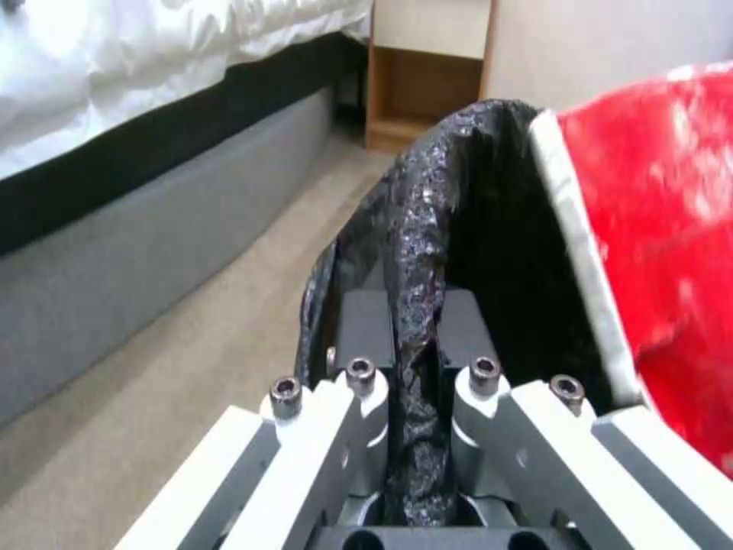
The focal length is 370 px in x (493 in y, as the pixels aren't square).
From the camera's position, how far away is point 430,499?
0.09 m

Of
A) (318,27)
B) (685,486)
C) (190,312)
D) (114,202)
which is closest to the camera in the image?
(685,486)

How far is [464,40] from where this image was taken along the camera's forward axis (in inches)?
46.01

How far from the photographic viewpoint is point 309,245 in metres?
0.89

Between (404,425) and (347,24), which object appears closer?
(404,425)

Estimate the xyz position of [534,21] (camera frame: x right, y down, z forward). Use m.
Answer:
(0.606, -0.717, 1.372)

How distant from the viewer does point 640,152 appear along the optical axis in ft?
0.36

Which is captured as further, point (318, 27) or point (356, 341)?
point (318, 27)

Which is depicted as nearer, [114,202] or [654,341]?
[654,341]

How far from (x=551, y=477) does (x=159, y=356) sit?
66.3 centimetres

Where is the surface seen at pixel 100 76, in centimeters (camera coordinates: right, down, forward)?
(-31.6, -17.9, 43.5)

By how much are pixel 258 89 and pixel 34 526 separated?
675 mm

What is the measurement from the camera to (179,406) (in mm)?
542

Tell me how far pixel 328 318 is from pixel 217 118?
670 mm

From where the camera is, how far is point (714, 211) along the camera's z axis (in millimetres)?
104

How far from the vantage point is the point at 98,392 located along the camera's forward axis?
54.9 centimetres

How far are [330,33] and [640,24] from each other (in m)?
1.07

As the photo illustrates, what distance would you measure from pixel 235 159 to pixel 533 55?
1.18m

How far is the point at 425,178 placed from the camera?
122 millimetres

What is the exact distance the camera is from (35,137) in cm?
38.6

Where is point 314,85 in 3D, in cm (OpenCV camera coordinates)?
(-16.0, -42.8, 109.7)

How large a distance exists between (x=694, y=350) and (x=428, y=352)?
0.07m

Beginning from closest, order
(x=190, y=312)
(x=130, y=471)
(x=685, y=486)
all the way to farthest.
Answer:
(x=685, y=486) → (x=130, y=471) → (x=190, y=312)
